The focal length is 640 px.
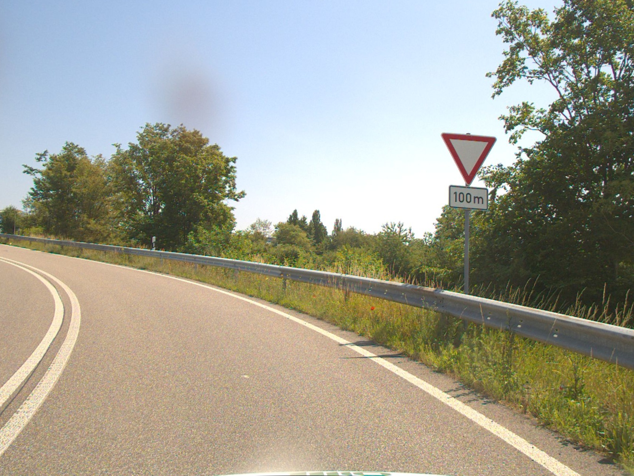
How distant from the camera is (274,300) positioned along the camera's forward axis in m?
14.9

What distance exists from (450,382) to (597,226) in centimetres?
539

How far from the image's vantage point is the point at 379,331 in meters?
9.59

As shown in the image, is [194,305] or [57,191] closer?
[194,305]

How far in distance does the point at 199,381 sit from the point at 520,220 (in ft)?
23.2

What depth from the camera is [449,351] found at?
298 inches

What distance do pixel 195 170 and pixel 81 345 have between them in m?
27.3

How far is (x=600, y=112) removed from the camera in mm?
10448

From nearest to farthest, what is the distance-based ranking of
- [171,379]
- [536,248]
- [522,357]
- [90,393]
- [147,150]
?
[90,393] → [171,379] → [522,357] → [536,248] → [147,150]

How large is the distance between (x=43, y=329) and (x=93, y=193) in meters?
44.6

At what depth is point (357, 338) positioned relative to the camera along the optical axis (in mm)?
9649

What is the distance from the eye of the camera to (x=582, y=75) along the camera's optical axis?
41.4 feet

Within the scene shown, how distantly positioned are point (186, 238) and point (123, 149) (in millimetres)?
8907

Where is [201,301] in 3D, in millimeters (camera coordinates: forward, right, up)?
(14855, -2697, -1398)

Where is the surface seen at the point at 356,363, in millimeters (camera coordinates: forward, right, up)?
(7733, 478, -1444)

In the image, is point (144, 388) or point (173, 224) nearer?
point (144, 388)

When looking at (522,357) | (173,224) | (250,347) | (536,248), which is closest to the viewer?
(522,357)

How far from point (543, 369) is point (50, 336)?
22.9 feet

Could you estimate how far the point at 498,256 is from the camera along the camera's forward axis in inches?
485

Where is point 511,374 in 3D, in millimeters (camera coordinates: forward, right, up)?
(6362, 1925, -1285)

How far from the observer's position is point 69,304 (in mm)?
13779

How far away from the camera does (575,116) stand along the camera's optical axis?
11007mm

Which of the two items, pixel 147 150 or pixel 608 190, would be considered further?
pixel 147 150
